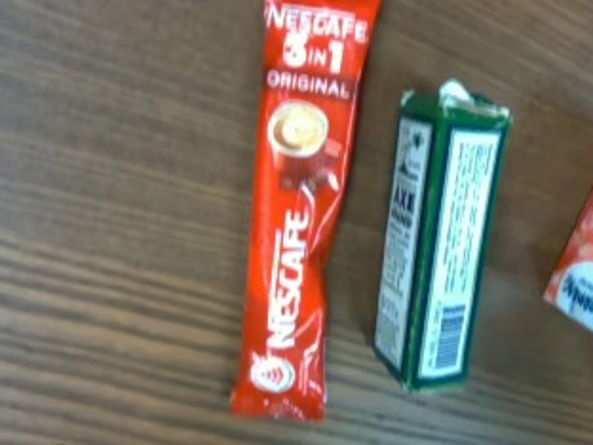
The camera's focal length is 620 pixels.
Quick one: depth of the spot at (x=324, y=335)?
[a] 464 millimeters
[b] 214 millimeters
b

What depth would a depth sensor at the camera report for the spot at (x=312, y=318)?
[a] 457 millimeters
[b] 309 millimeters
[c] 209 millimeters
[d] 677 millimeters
c

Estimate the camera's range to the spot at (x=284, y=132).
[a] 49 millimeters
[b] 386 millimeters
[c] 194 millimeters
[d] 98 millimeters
c

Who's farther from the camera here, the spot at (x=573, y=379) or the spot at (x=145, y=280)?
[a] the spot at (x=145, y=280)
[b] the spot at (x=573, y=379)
b

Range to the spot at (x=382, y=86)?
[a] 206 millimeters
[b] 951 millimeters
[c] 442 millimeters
a

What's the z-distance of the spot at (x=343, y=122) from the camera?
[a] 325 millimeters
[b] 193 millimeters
b

